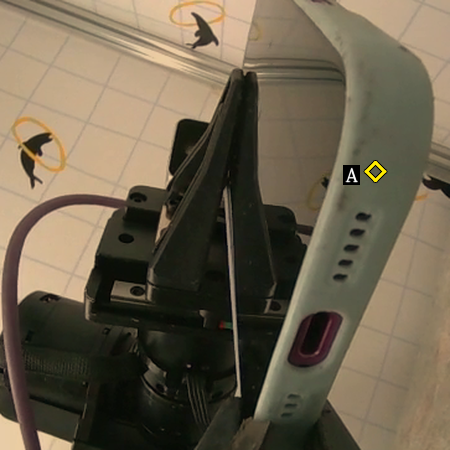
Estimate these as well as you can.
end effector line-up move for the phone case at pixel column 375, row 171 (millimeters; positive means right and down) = (10, -56)
